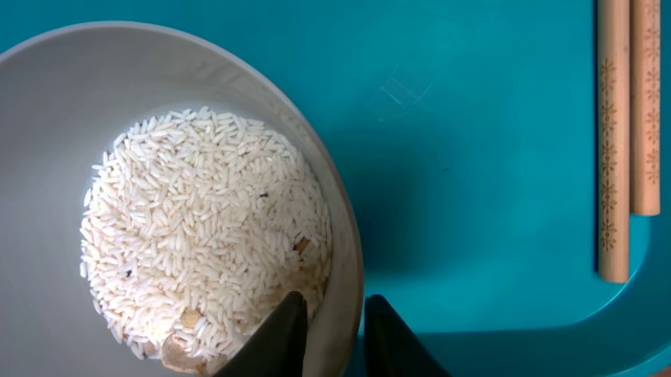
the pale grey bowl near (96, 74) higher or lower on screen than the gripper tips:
Higher.
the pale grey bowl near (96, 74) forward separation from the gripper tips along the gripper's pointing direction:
2.8 centimeters.
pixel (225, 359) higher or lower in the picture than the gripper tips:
Lower.
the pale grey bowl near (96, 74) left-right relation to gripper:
Left.
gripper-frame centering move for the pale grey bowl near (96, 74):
Left 6.6 centimeters / up 6.0 centimeters.
